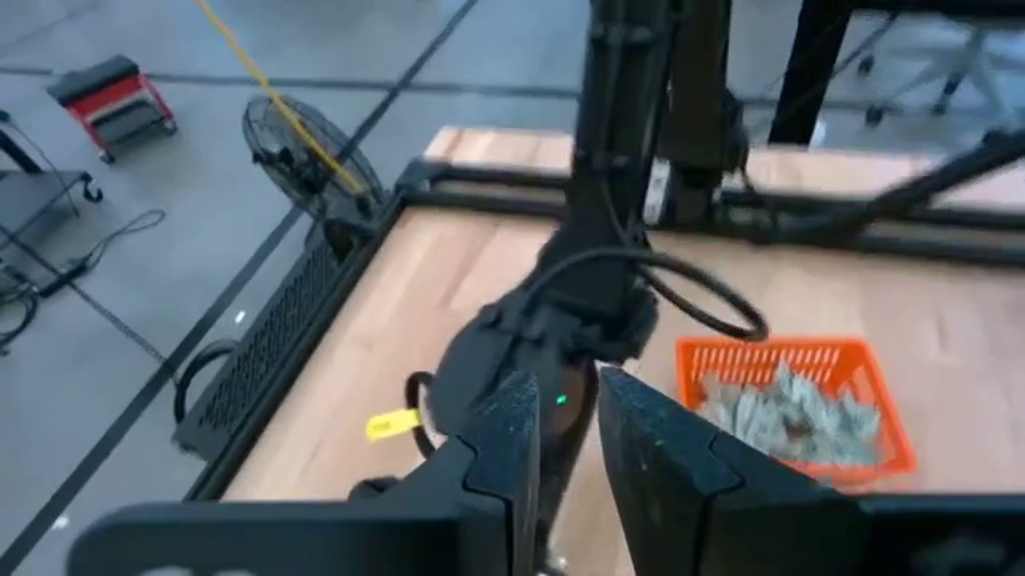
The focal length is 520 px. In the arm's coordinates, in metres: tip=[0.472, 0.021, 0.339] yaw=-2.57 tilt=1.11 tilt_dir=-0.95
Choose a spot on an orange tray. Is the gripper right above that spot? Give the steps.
Orange tray: pixel (835, 360)
Spot straight below the gripper: below the picture
Error right in the picture ~ 0.227 m
Error up in the picture ~ 0.196 m
Picture right, in the arm's axes = (cos(yaw), sin(yaw)) = (cos(-2.57), sin(-2.57)) = (-0.841, -0.541)
Picture up, in the arm's axes = (-sin(yaw), cos(yaw)) = (0.541, -0.841)
Move = error right * picture right + error up * picture up = 0.227 * (-0.841, -0.541) + 0.196 * (0.541, -0.841) = (-0.085, -0.288) m
New position = tip + move = (0.472, 0.021) + (-0.085, -0.288) = (0.387, -0.267) m
Distance to move = sqrt((-0.085)**2 + (-0.288)**2) = 0.300 m
Lined up (within 0.02 m)? 0.300 >= 0.02, so no
